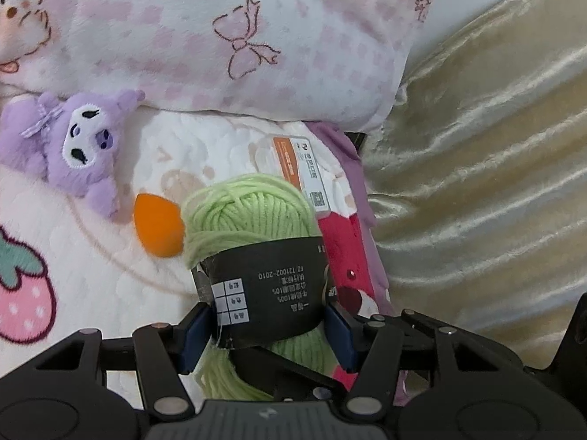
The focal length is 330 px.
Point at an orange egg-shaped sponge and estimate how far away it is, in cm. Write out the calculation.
Location: (156, 227)
Endpoints: (158, 196), (158, 257)
Apparent span = 257 - 196 = 61 px
Real span ≈ 4.6 cm
Distance from the camera = focal length · real span / apparent span = 330 · 4.6 / 61 = 24.9 cm
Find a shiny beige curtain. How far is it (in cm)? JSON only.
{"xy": [495, 160], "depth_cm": 54.6}
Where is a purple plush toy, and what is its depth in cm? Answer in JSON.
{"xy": [79, 147], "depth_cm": 19.4}
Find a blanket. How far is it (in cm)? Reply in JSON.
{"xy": [11, 279], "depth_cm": 17.4}
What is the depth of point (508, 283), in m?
0.482
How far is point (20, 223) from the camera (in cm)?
18.6
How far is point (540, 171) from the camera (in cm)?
44.9
